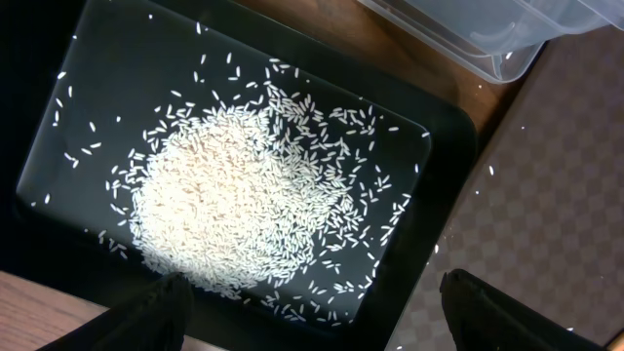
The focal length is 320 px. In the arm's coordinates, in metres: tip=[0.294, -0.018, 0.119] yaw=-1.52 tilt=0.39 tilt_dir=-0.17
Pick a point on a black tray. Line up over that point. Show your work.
Black tray: pixel (51, 254)
Spot straight below the gripper: (296, 211)
Gap right in the image ≈ -0.157 m
Gap up in the image ≈ -0.026 m
Image right, in the arm's axes = (cos(yaw), sin(yaw)) = (cos(-1.52), sin(-1.52)) = (0.051, -0.999)
Image up, in the arm's axes = (-sin(yaw), cos(yaw)) = (0.999, 0.051)
Move = gap right × image right + gap up × image up = -0.157 × (0.051, -0.999) + (-0.026) × (0.999, 0.051) = (-0.034, 0.156) m
Goal = tip + move = (0.294, -0.018) + (-0.034, 0.156) = (0.260, 0.138) m
Distance to move = √((-0.034)² + 0.156²) = 0.160 m
Lined up before moving (within 0.02 m)? 0.160 ≥ 0.02, so no
